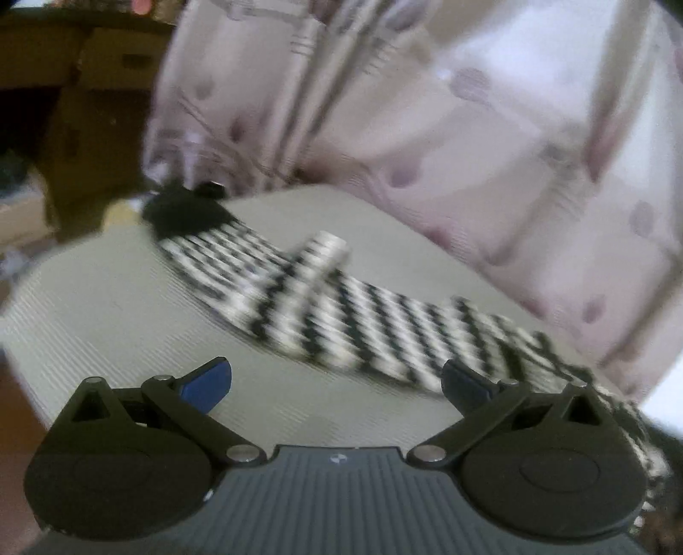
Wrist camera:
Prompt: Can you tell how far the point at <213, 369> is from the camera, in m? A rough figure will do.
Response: 0.11 m or so.

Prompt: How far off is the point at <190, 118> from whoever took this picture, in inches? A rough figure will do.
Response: 25 in, roughly.

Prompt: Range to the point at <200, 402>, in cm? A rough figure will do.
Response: Roughly 10 cm from the viewpoint.

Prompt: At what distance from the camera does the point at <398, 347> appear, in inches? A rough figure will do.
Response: Roughly 10 in from the viewpoint.

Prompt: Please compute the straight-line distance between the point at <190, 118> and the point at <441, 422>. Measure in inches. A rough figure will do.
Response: It comes to 32 in.

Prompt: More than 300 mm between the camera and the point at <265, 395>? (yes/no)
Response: no

